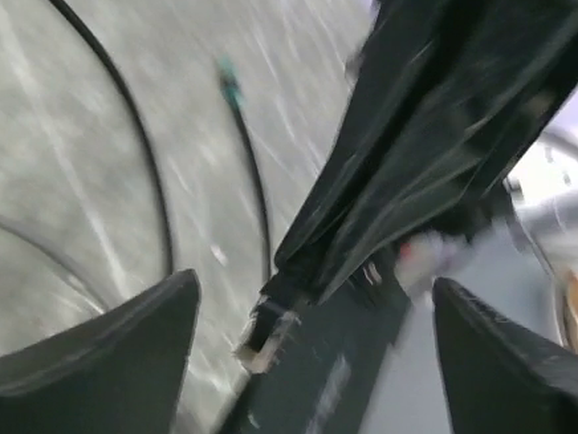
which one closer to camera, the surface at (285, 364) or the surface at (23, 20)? surface at (23, 20)
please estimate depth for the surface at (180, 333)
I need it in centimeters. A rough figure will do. 14
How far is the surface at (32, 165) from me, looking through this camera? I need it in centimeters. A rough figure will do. 32
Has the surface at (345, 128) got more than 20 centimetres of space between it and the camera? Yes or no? No.
